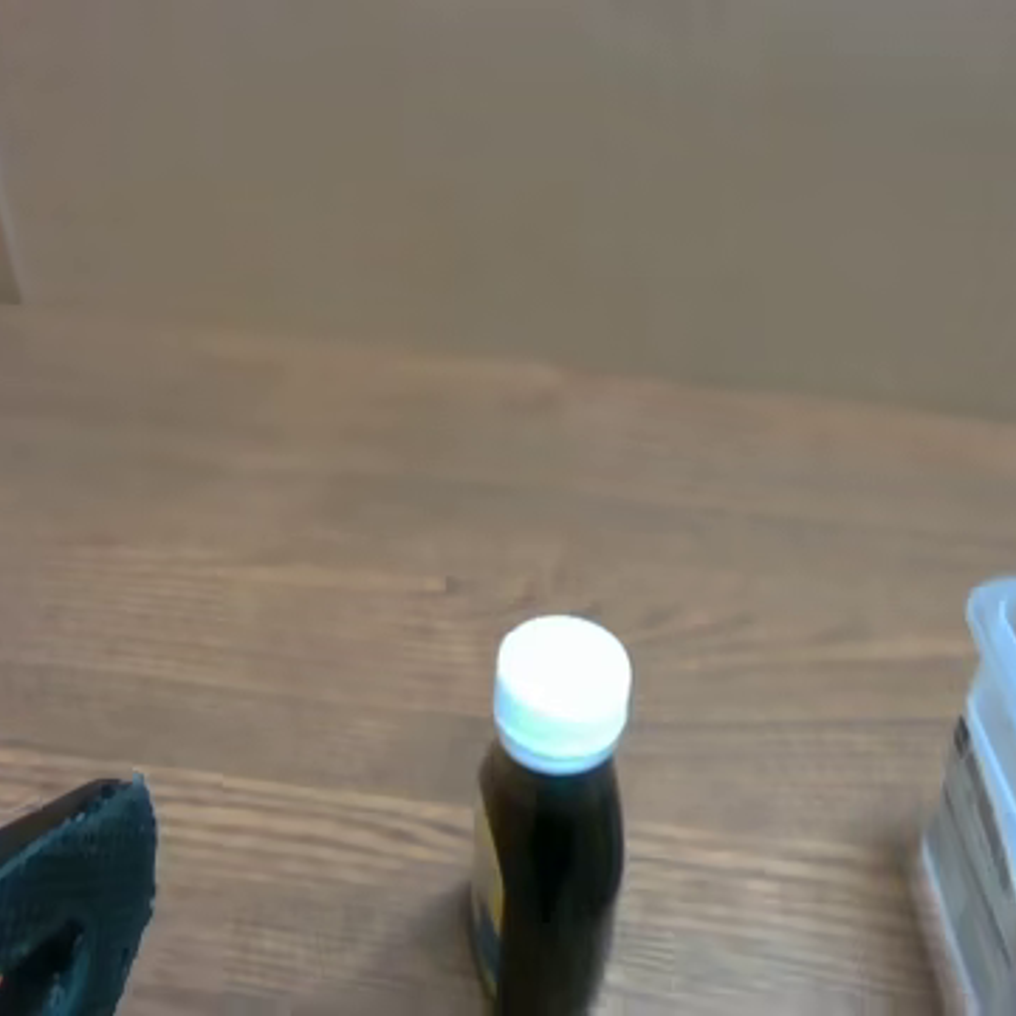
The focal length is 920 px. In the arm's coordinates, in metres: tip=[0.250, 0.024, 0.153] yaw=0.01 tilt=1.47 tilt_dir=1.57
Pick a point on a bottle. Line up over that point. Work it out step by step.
Bottle: pixel (548, 802)
Spot straight below the gripper: below the picture
Error right in the picture ~ 0.000 m
Error up in the picture ~ 0.070 m
Picture right, in the arm's axes = (cos(yaw), sin(yaw)) = (cos(0.01), sin(0.01)) = (1.000, 0.010)
Picture up, in the arm's axes = (-sin(yaw), cos(yaw)) = (-0.010, 1.000)
Move = error right * picture right + error up * picture up = 0.000 * (1.000, 0.010) + 0.070 * (-0.010, 1.000) = (-0.001, 0.070) m
New position = tip + move = (0.250, 0.024) + (-0.001, 0.070) = (0.249, 0.094) m
Length of the move = sqrt((-0.001)**2 + 0.070**2) = 0.070 m
Lined up before moving (within 0.02 m)? 0.070 >= 0.02, so no
